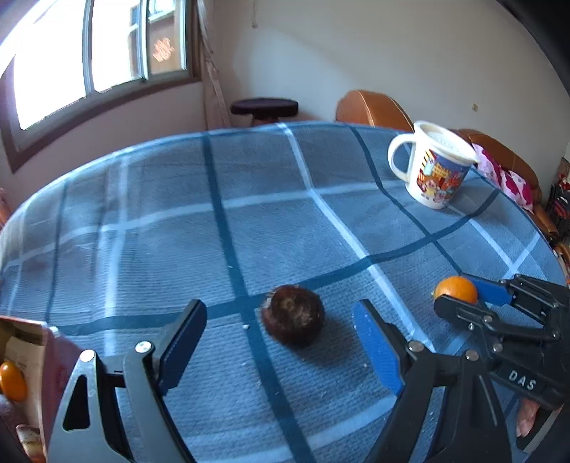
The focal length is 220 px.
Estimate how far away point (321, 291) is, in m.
0.15
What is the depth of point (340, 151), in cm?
25.9
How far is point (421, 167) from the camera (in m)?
0.22
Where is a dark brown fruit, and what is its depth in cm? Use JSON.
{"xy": [294, 315], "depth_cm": 11.8}
